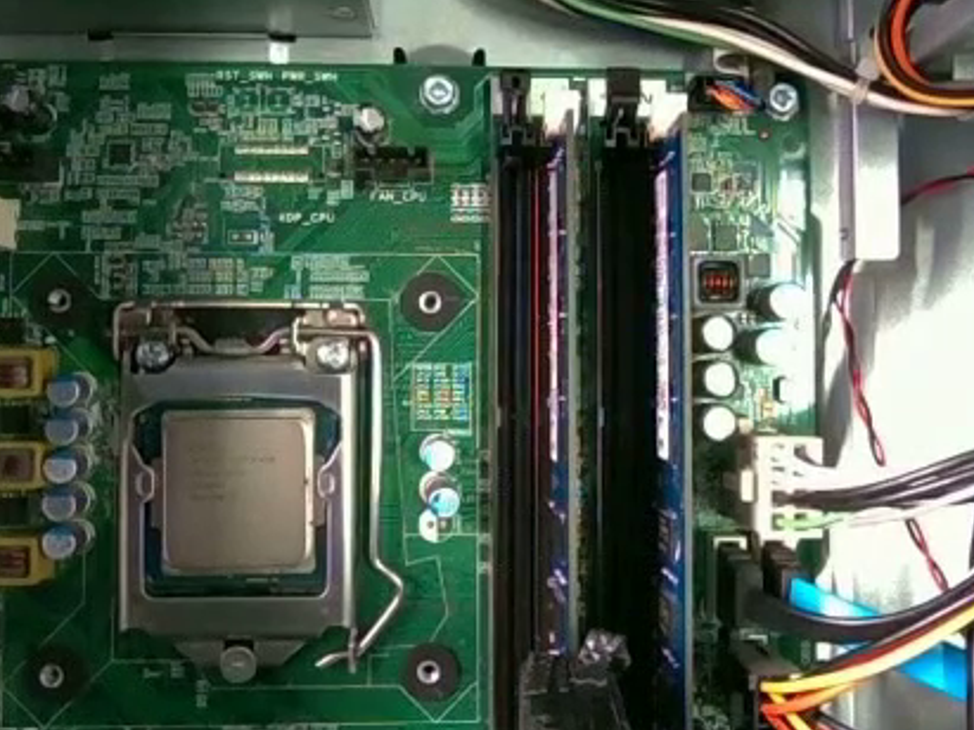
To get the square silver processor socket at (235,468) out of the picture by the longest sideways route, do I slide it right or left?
right

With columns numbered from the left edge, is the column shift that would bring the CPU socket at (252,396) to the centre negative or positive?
positive

